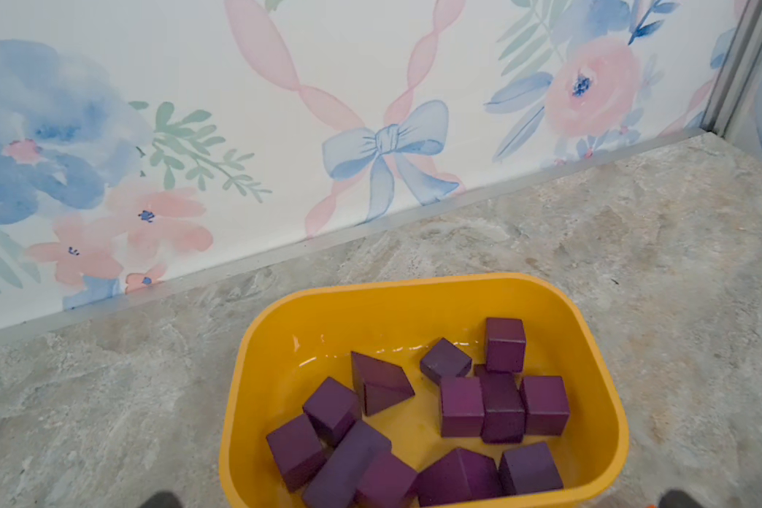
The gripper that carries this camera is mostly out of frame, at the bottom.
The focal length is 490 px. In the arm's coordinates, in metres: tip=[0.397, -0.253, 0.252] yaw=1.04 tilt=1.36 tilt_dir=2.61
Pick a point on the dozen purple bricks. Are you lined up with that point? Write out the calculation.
Dozen purple bricks: at (501, 408)
Spot straight below the gripper: below the picture
Error right in the picture ≈ 0.055 m
Error up in the picture ≈ 0.151 m
Picture right, in the arm's axes = (cos(yaw), sin(yaw)) = (cos(1.04), sin(1.04)) = (0.506, 0.862)
Picture up, in the arm's axes = (-sin(yaw), cos(yaw)) = (-0.862, 0.506)
Move = error right × picture right + error up × picture up = 0.055 × (0.506, 0.862) + 0.151 × (-0.862, 0.506) = (-0.102, 0.124) m
New position = tip + move = (0.397, -0.253) + (-0.102, 0.124) = (0.295, -0.129) m
Length of the move = √((-0.102)² + 0.124²) = 0.161 m
Lined up (within 0.02 m)? 0.161 ≥ 0.02, so no
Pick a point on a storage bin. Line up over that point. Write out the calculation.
Storage bin: at (414, 288)
Spot straight below the gripper: below the picture
Error right in the picture ≈ -0.006 m
Error up in the picture ≈ 0.226 m
Picture right, in the arm's axes = (cos(yaw), sin(yaw)) = (cos(1.04), sin(1.04)) = (0.506, 0.862)
Picture up, in the arm's axes = (-sin(yaw), cos(yaw)) = (-0.862, 0.506)
Move = error right × picture right + error up × picture up = -0.006 × (0.506, 0.862) + 0.226 × (-0.862, 0.506) = (-0.198, 0.109) m
New position = tip + move = (0.397, -0.253) + (-0.198, 0.109) = (0.199, -0.144) m
Length of the move = √((-0.198)² + 0.109²) = 0.226 m
Lined up before the move (within 0.02 m)? 0.226 ≥ 0.02, so no
